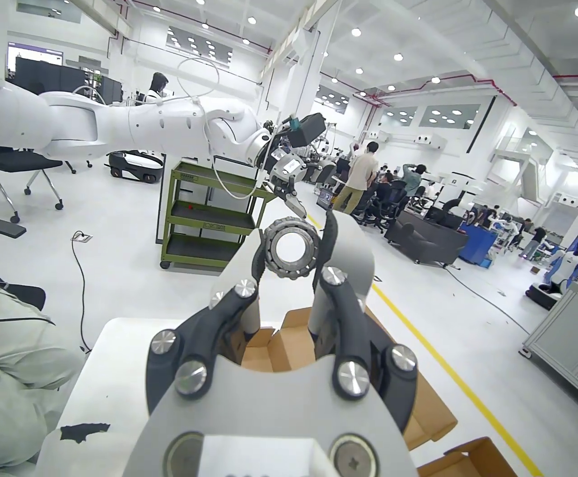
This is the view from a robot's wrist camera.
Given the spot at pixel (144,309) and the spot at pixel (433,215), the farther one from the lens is the spot at pixel (433,215).
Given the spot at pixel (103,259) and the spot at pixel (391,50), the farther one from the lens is the spot at pixel (391,50).
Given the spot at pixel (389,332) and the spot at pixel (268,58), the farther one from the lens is the spot at pixel (268,58).
